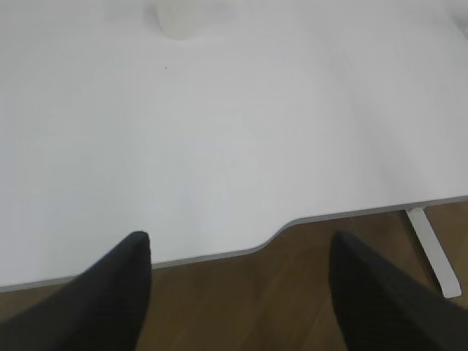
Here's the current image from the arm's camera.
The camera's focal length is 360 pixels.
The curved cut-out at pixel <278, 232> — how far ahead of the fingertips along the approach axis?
9 in
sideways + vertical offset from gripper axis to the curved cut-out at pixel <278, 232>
2 in to the right / 5 in down
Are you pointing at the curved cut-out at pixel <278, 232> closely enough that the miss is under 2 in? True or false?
false
